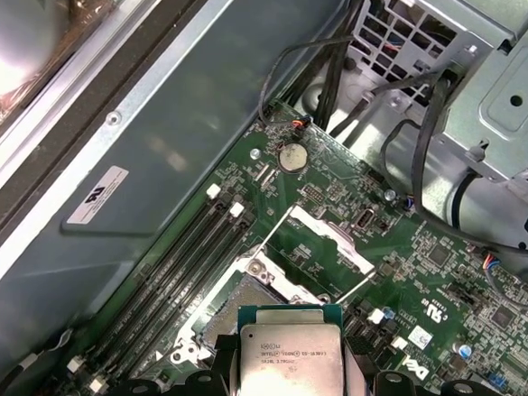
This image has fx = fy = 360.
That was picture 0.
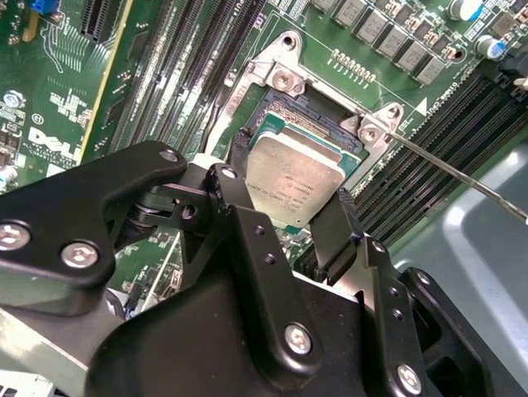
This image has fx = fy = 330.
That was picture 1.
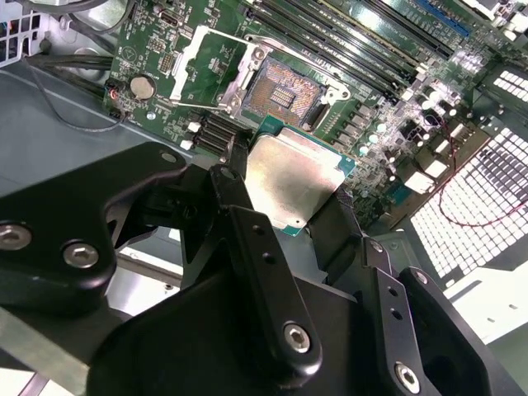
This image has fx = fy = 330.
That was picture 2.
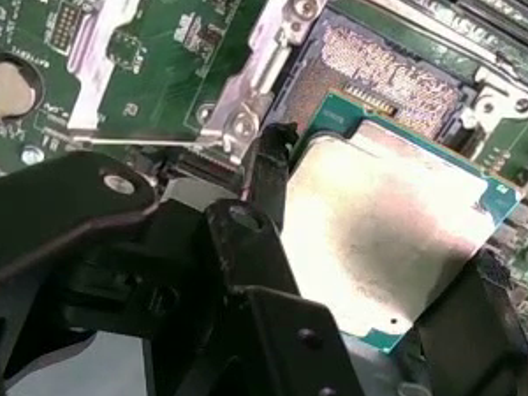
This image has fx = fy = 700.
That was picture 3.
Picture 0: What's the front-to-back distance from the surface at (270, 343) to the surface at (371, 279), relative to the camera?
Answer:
4.0 inches
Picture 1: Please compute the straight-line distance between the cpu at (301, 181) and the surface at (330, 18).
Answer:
2.6 inches
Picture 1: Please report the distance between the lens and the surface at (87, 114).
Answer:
5.9 inches
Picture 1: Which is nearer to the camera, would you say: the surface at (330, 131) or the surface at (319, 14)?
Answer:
the surface at (319, 14)
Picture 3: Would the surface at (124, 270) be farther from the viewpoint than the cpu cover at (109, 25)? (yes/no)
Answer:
no
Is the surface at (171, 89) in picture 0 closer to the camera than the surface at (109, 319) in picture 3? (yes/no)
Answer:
no
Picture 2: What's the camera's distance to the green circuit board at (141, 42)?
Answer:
10.5 inches
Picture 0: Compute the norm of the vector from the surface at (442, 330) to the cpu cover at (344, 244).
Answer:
3.5 inches
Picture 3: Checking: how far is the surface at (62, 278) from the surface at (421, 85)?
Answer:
6.5 inches
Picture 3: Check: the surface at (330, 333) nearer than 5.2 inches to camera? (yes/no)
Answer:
yes
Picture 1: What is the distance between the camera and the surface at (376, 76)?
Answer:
5.4 inches
